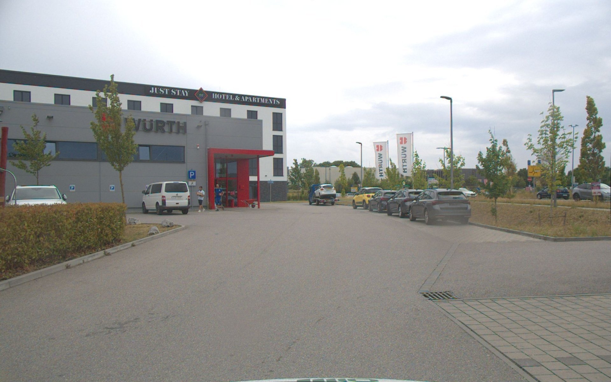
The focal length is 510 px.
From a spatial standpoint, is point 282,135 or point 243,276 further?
point 282,135

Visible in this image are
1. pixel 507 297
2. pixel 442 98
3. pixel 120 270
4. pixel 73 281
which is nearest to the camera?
pixel 507 297

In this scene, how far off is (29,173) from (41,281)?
2384 cm

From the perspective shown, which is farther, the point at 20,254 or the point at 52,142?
the point at 52,142

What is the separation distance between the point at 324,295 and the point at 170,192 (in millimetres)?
25531

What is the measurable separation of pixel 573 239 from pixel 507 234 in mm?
2739

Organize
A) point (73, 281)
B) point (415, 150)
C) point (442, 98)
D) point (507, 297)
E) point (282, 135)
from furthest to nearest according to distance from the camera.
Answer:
point (282, 135) > point (415, 150) > point (442, 98) > point (73, 281) > point (507, 297)

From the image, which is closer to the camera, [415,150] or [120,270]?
[120,270]

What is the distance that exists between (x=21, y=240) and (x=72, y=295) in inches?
93.8

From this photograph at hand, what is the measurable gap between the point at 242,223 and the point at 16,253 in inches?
566

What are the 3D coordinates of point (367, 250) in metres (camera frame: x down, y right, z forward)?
(1.48, 1.41, 12.80)

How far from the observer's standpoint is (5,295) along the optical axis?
24.6 feet

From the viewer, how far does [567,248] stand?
40.2 ft

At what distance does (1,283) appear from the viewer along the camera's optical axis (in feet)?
26.3

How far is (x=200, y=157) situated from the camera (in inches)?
1508

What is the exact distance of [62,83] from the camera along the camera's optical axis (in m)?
60.4

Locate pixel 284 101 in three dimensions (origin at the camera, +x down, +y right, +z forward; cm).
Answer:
(-1233, -383, 7671)

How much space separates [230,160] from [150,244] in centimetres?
2922

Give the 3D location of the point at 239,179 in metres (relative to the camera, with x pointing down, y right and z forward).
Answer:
(-0.73, -6.15, 44.29)

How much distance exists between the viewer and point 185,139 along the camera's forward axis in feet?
124

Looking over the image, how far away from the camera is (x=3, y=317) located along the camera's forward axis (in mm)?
6179

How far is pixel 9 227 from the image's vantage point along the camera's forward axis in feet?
28.2

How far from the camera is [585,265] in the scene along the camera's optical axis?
9.64 meters
